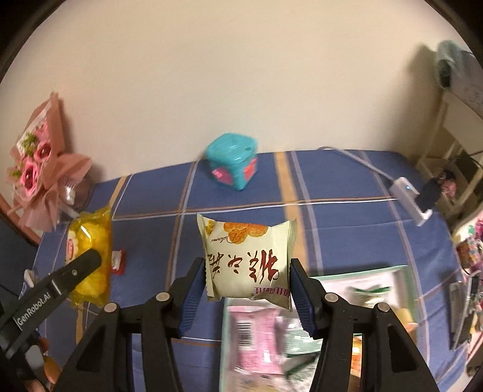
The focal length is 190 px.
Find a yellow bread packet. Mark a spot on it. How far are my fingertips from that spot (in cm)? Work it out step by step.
Where the fingertips would meet: at (245, 263), depth ≈ 12.9 cm
Yellow bread packet: at (247, 256), depth ≈ 11.3 cm
Forward = object depth − fingertip depth = 11.3 − 12.9 = -1.6 cm
Right of the fingertips ≈ 0.1 cm
Down from the fingertips ≈ -0.9 cm
Straight-line distance = √(forward² + right² + down²) = √((-1.6)² + 0.1² + (-0.9)²) = 1.8 cm
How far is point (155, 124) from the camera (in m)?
0.36
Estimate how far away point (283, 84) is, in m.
0.30
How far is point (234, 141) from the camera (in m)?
0.33
